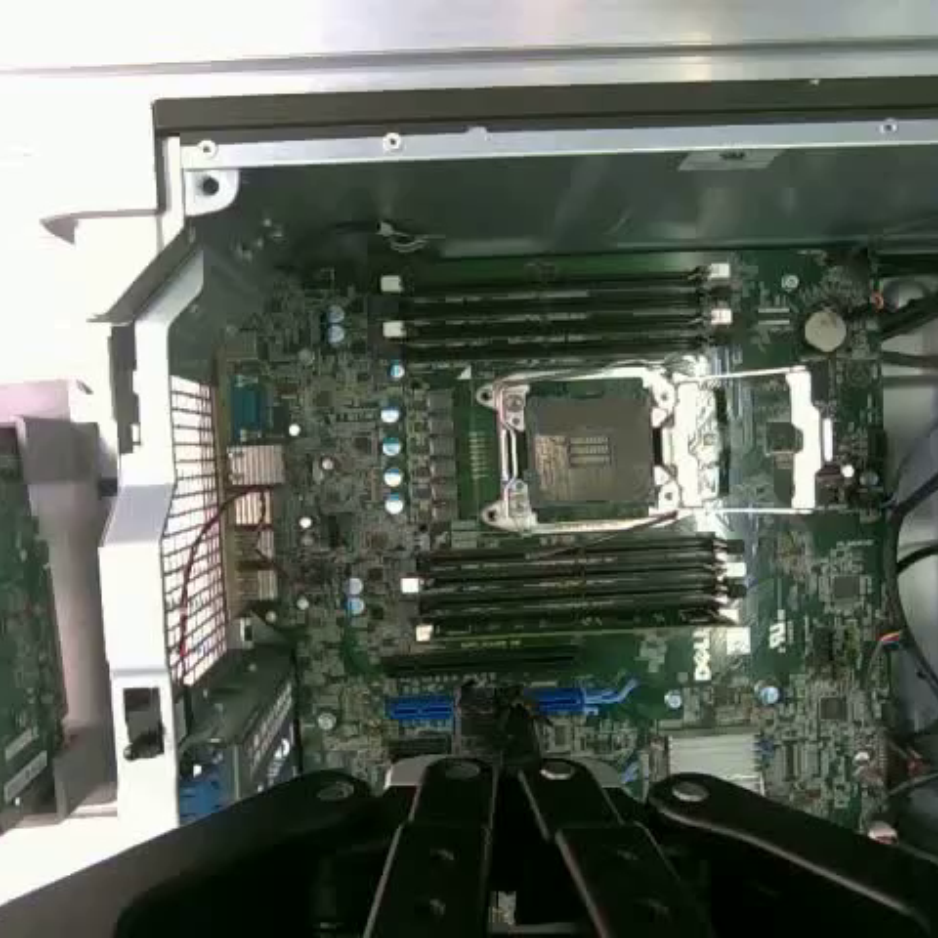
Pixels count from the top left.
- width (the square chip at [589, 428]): 5.9 cm
